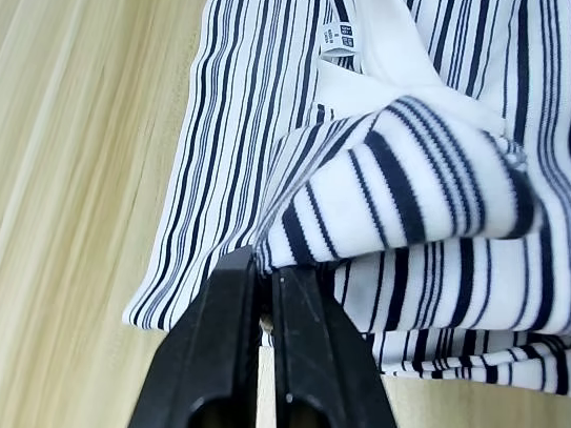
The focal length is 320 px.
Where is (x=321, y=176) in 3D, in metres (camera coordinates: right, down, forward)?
(0.009, -0.009, 0.078)

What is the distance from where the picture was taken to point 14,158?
11.34 inches

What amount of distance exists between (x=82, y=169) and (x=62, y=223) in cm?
4.4

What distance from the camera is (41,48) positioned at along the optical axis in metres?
0.33

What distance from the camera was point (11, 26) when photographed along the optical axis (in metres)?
0.37

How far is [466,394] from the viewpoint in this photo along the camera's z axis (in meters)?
0.11

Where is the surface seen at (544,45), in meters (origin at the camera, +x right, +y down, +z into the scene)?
(0.111, -0.072, 0.144)

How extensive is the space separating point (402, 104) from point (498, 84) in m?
0.10

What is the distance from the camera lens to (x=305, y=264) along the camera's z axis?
0.248ft

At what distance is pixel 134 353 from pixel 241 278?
150 mm

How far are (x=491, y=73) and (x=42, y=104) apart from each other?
0.35m

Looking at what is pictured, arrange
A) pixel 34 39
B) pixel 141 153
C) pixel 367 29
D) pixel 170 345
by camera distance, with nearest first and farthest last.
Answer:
pixel 170 345 < pixel 367 29 < pixel 141 153 < pixel 34 39

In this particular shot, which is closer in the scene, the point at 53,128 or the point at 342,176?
the point at 342,176

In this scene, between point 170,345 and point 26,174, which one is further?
point 26,174

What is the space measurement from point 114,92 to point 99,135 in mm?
38

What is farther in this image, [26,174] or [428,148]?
[26,174]

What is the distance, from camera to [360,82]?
0.17m

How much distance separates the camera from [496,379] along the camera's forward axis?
0.355 ft

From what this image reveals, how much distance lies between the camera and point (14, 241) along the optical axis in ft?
0.83

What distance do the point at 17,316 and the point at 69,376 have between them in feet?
0.25

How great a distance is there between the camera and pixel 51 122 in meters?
0.28

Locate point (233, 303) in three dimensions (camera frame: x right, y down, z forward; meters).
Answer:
(-0.011, 0.019, 0.065)

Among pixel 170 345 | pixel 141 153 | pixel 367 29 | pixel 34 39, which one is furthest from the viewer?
pixel 34 39
